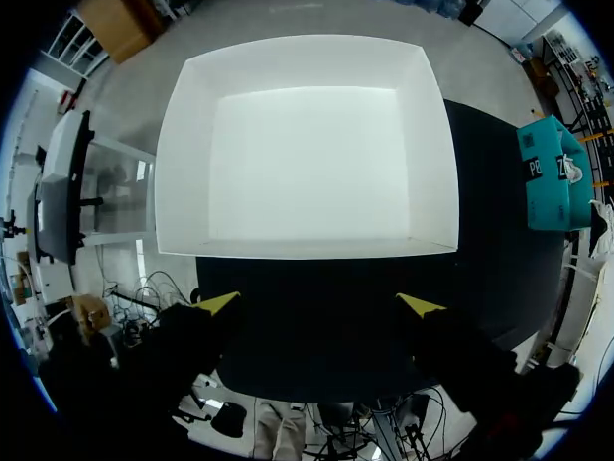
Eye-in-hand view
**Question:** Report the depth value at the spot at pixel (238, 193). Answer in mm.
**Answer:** 355mm

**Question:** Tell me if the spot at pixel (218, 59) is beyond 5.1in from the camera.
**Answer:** yes

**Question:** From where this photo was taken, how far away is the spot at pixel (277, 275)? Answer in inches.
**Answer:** 14.2in

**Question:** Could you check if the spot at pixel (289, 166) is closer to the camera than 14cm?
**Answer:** no

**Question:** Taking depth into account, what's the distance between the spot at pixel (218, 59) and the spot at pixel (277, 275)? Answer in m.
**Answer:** 0.395m

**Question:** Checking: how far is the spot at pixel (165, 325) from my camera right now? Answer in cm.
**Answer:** 5.7cm

